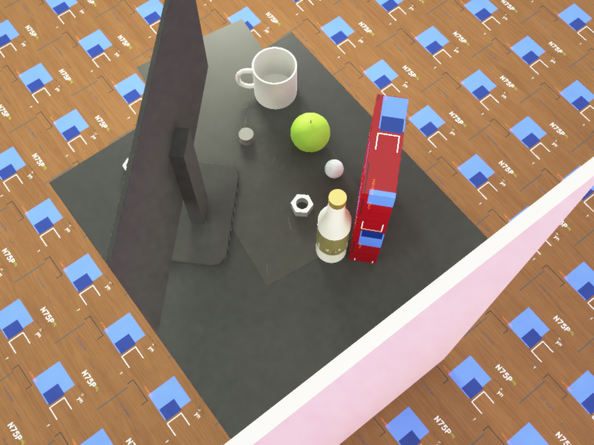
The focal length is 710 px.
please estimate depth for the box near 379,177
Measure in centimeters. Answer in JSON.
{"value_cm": 111}

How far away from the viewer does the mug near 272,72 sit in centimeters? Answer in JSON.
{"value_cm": 153}

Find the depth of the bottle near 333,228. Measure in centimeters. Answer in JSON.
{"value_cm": 123}

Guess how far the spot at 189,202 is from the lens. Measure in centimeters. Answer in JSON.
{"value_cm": 130}

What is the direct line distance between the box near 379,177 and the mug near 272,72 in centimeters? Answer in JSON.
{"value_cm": 53}

